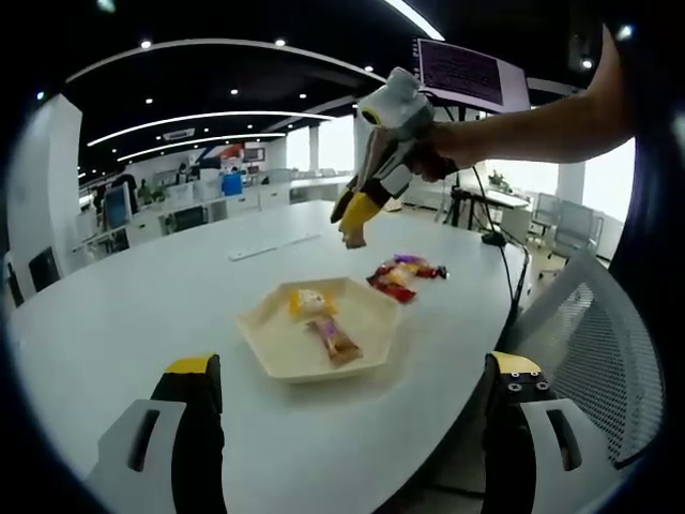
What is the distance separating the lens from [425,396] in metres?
0.20

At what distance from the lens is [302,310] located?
0.32 meters

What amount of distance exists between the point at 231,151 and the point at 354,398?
7094 millimetres

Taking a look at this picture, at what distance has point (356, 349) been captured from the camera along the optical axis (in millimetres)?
259

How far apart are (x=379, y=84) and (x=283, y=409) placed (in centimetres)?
496.3

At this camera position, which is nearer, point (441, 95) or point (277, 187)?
point (441, 95)

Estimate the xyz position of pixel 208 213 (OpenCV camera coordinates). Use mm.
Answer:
(-2110, -682, 2808)

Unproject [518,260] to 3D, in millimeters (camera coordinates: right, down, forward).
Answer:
(492, 2, 533)

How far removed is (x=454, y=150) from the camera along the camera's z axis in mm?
245

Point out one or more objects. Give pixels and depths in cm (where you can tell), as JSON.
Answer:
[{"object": "mesh chair", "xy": [599, 343]}, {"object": "brown bar", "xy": [335, 338], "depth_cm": 26.4}, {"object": "yellow packet", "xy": [309, 301], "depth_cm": 33.3}]

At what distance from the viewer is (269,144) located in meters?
5.57

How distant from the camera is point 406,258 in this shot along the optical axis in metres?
0.51

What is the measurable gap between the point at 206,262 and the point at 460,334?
613 mm

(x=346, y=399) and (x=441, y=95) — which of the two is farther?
(x=441, y=95)

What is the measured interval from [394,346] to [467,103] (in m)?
0.96

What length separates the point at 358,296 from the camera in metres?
0.36

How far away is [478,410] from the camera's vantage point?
0.17 meters

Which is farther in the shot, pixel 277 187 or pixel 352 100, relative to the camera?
pixel 352 100
